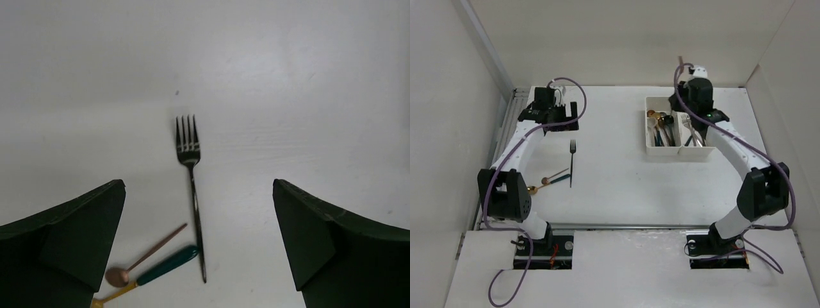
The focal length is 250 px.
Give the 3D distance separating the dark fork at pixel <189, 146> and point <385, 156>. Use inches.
10.1 in
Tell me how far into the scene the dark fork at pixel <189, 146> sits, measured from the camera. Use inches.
11.1 in
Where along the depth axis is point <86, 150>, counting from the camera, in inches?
10.7 in
